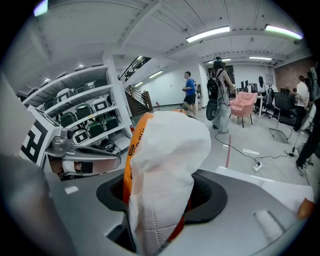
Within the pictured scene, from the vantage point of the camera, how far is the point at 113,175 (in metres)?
0.069

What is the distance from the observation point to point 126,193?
0.069 m

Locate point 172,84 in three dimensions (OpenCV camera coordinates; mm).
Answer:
(758, -2788, 4186)

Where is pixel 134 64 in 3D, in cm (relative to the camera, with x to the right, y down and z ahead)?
(-172.1, -445.0, 398.9)

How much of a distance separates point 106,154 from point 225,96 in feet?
6.132

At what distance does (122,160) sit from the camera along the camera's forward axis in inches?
55.11

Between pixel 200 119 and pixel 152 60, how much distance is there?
3.654 m

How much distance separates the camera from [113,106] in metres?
1.262

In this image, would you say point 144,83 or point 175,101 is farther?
point 144,83

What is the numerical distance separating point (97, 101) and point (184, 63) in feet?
14.298

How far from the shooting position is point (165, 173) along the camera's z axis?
0.207ft

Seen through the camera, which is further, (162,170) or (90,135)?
(90,135)

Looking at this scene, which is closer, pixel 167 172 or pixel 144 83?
pixel 167 172

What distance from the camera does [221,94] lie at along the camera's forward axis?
1149mm

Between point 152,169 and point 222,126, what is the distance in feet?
6.373

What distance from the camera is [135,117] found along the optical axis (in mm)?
3878

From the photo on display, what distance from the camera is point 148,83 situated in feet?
17.371
